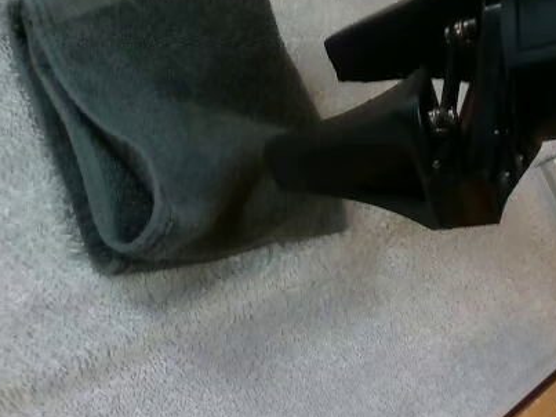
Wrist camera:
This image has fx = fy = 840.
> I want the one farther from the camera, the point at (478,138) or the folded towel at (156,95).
the folded towel at (156,95)
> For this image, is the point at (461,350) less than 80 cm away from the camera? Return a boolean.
true
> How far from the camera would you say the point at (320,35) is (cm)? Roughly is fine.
51 cm
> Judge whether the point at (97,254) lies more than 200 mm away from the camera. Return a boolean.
true
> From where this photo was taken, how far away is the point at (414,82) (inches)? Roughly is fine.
11 in
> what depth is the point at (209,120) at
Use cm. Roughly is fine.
40 cm
